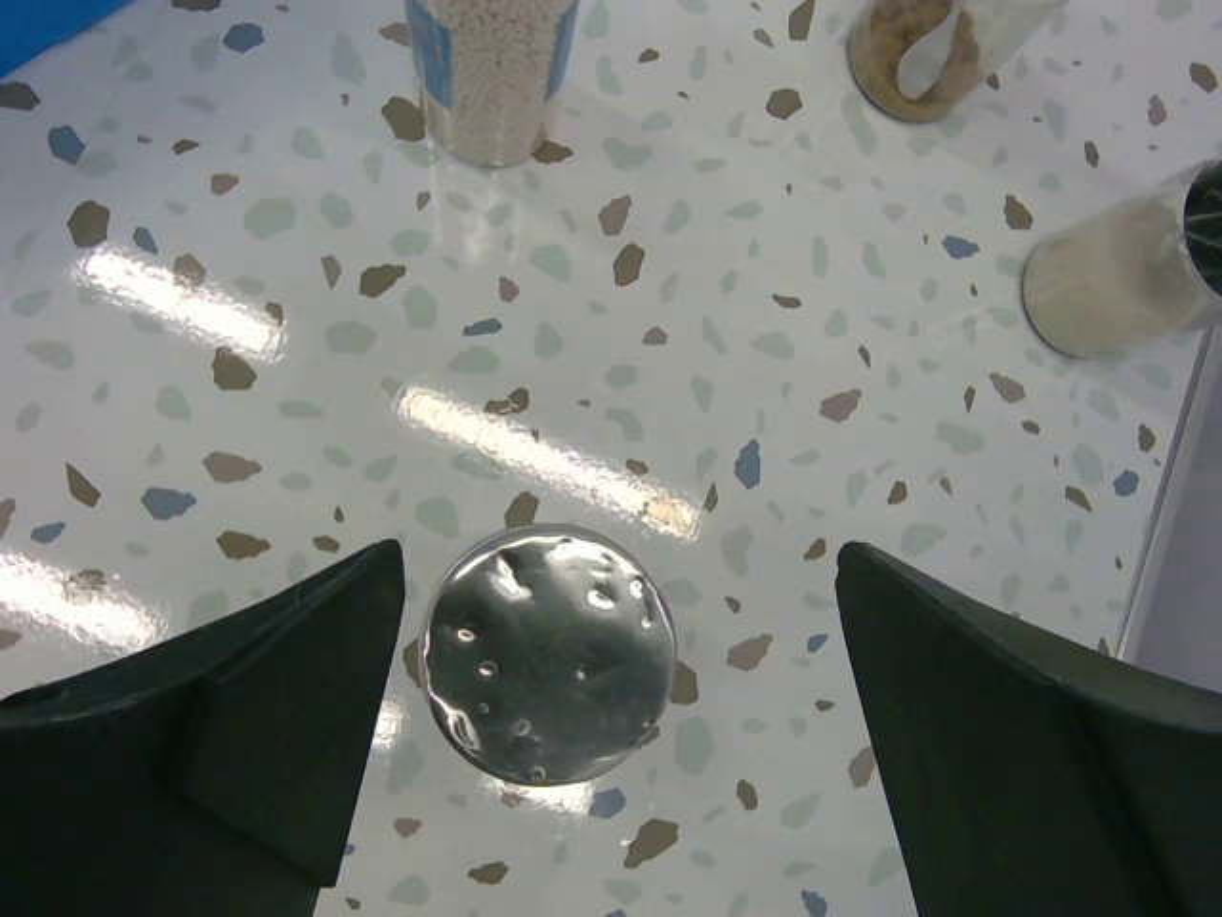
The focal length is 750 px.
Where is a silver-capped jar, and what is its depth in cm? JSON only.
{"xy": [548, 656], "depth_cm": 16.4}
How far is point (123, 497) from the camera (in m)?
0.285
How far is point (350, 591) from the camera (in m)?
0.122
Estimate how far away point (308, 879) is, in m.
0.106
